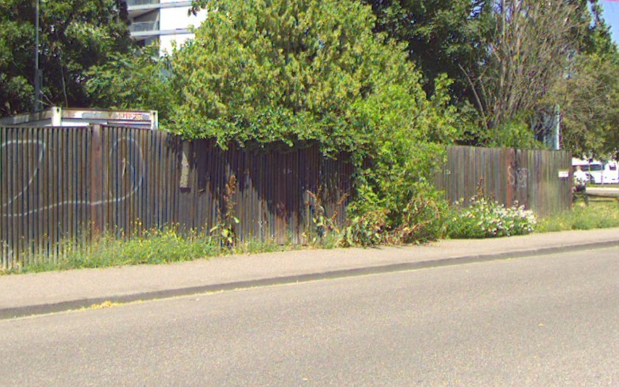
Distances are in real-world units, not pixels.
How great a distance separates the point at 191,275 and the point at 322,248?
143 inches

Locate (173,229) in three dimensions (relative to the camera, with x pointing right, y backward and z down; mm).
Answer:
(-2248, -11649, 582)

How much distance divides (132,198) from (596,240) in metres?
10.6

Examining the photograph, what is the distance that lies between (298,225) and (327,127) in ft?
6.48

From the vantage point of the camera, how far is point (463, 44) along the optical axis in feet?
82.0

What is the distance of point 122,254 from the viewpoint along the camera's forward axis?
10.6m

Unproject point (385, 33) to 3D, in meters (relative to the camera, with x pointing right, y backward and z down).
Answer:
(1.86, -18.26, -3.85)

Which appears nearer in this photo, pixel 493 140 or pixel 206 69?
pixel 206 69

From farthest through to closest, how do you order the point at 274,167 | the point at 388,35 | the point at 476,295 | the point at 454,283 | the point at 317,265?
the point at 388,35, the point at 274,167, the point at 317,265, the point at 454,283, the point at 476,295

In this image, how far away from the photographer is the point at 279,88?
18629mm

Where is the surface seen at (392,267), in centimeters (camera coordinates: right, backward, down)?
(123, -1146, 108)

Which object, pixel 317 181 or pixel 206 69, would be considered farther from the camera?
pixel 206 69

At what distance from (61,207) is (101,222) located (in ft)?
2.34

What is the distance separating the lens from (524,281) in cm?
1035

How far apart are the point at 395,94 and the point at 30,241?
868 centimetres

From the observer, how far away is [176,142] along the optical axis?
38.7 feet

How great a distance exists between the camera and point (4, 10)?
2826 cm

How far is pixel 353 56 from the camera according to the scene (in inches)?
725

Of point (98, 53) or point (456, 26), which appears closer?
point (456, 26)

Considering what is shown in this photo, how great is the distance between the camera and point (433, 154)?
15.4 metres

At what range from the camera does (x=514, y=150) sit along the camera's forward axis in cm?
1991

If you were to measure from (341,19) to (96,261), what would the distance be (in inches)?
390

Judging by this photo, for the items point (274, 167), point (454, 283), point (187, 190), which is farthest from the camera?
point (274, 167)
